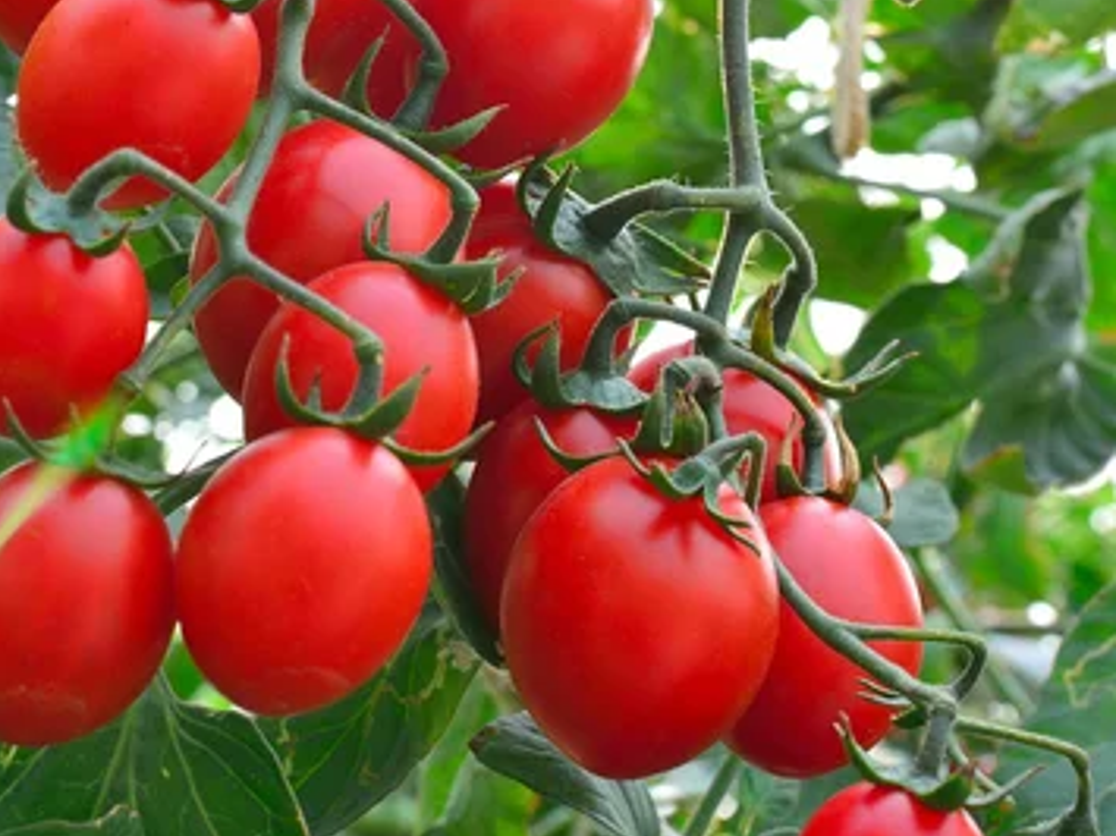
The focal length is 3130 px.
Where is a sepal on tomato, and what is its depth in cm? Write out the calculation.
Pixel: (441, 275)
Edges: (363, 234), (504, 297)
Size in the image = √((504 − 363)² + (297 − 234)²) = 154 px
Actual size ≈ 1.8 cm
Distance from the camera = focal length × actual size ÷ size in the image = 3130 × 1.8 ÷ 154 = 36.6 cm
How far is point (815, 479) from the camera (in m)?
0.405
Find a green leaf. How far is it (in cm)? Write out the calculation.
Pixel: (378, 730)
Edges: (303, 809), (457, 642)
Size in the image = √((457 − 303)² + (809 − 642)²) = 227 px
Actual size ≈ 3.4 cm
Distance from the camera = focal length × actual size ÷ size in the image = 3130 × 3.4 ÷ 227 = 46.9 cm
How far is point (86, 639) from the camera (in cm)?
34.4
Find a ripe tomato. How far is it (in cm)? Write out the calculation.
Pixel: (636, 620)
Edges: (620, 460), (652, 774)
Size in the image = √((652 − 620)² + (774 − 460)²) = 316 px
Actual size ≈ 3.7 cm
Distance from the camera = focal length × actual size ÷ size in the image = 3130 × 3.7 ÷ 316 = 36.6 cm
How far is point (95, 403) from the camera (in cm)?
35.6
